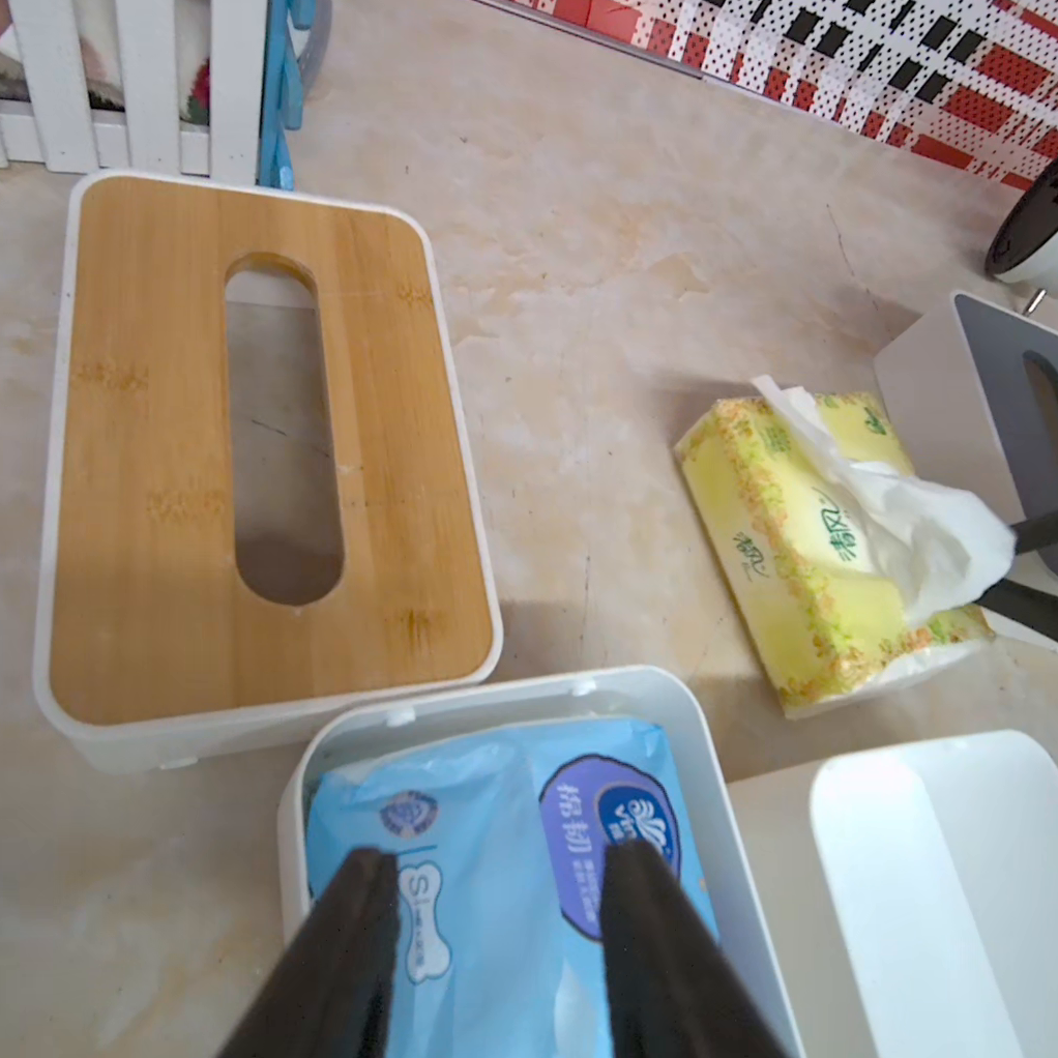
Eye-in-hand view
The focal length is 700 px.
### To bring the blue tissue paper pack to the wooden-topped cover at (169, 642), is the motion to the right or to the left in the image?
left

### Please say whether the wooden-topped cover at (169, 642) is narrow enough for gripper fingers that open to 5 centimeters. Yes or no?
no

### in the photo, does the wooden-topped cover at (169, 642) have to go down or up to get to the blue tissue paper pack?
down

